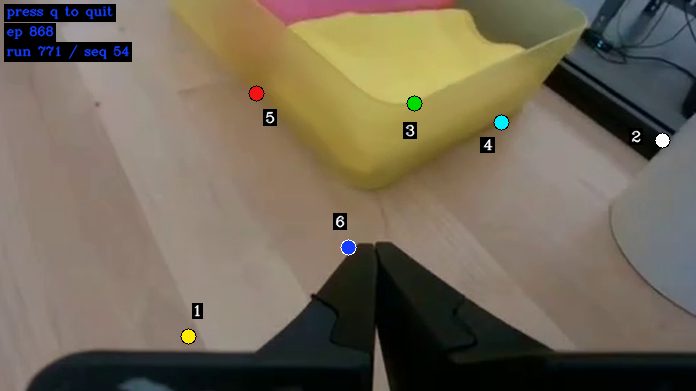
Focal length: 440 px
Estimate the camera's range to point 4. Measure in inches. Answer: 11.9 inches
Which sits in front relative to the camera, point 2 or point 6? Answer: point 6
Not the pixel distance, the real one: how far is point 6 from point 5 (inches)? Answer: 4.9 inches
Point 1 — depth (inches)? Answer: 6.8 inches
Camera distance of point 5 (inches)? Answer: 10.9 inches
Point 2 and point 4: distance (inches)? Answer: 4.0 inches
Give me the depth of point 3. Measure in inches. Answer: 7.7 inches
